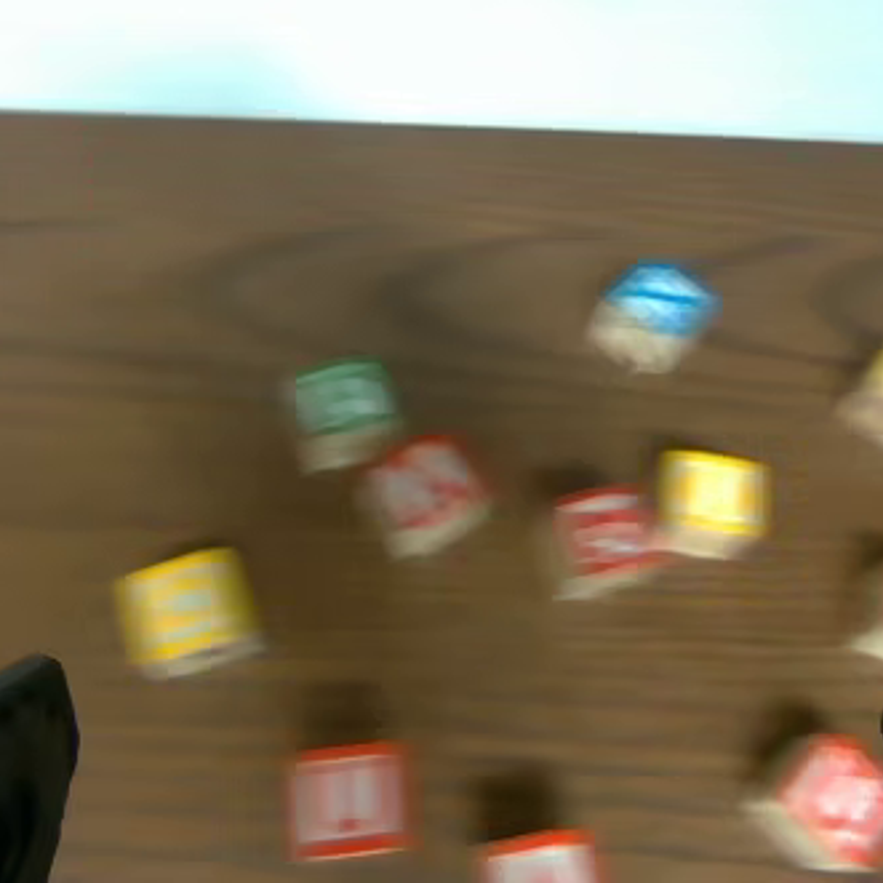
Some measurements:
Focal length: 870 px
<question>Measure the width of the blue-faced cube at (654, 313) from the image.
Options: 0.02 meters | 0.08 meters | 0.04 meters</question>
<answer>0.04 meters</answer>
